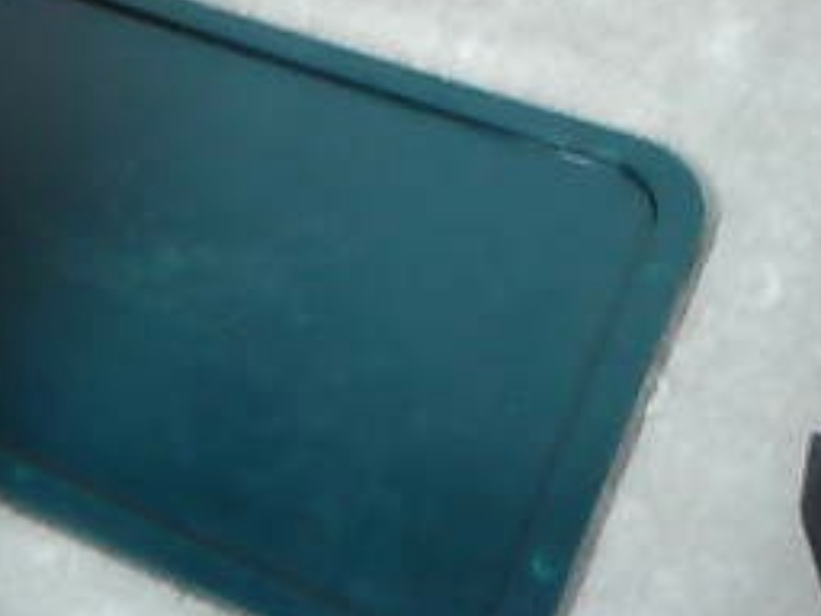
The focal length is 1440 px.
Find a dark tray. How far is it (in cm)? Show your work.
Location: (219, 296)
Opposite edges: (87, 536), (288, 33)
Size in the image = √((288 - 87)² + (536 - 33)²) = 542 px
Actual size ≈ 16.1 cm
Distance from the camera = focal length · actual size / size in the image = 1440 · 16.1 / 542 = 42.8 cm
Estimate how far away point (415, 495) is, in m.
0.365
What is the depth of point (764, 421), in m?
0.365
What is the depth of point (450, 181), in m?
0.412
